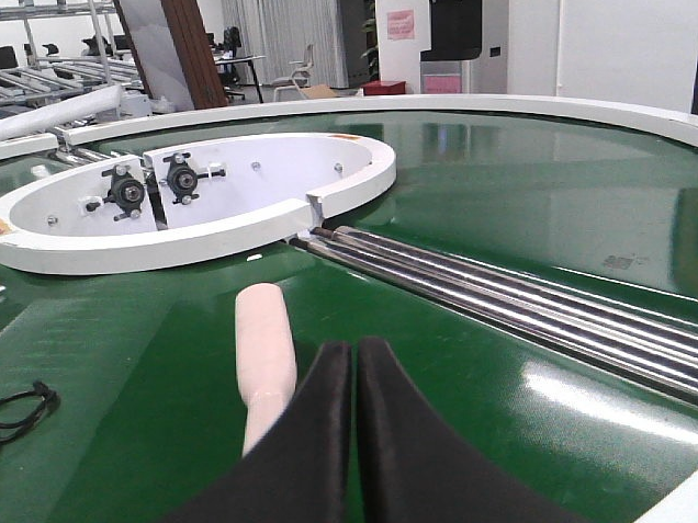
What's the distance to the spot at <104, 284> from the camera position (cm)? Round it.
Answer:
61
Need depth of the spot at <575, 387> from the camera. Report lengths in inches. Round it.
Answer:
15
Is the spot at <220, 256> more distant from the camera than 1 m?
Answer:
no
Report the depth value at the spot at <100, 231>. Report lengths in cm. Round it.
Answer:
101
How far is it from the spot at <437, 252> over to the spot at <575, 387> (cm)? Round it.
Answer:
27
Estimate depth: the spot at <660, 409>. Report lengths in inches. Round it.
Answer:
14
